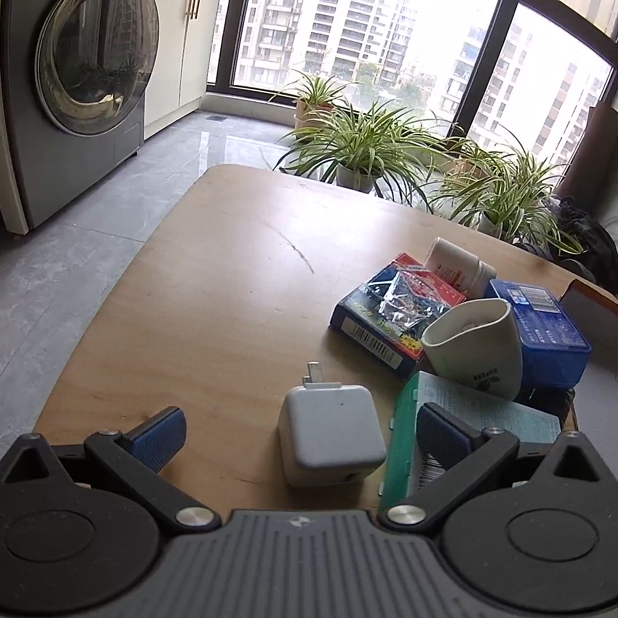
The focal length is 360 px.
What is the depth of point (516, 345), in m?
0.166
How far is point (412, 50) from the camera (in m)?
1.244
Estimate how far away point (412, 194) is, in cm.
105.7
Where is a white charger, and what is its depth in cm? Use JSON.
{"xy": [332, 441], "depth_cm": 14.1}
